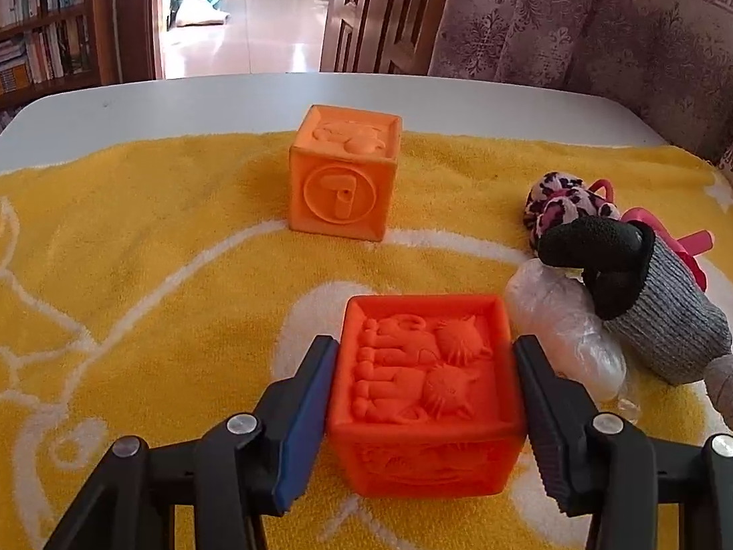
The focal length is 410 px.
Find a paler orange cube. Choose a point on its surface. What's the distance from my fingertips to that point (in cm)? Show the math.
Where the fingertips would meet: pixel (425, 345), depth ≈ 13.1 cm
Paler orange cube: pixel (346, 182), depth ≈ 20.0 cm
Forward = object depth - fingertip depth = 20.0 - 13.1 = 6.9 cm
Right of the fingertips ≈ -3.9 cm
Down from the fingertips ≈ -6.2 cm
Total distance = √(forward² + right² + down²) = √(6.9² + (-3.9)² + (-6.2)²) = 10.1 cm
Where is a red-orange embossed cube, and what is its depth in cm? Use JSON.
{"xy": [426, 389], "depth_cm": 10.3}
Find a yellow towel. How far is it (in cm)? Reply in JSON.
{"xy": [118, 302], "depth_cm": 15.4}
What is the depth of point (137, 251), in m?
0.178
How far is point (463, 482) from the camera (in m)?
0.110
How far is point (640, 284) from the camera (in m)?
0.155
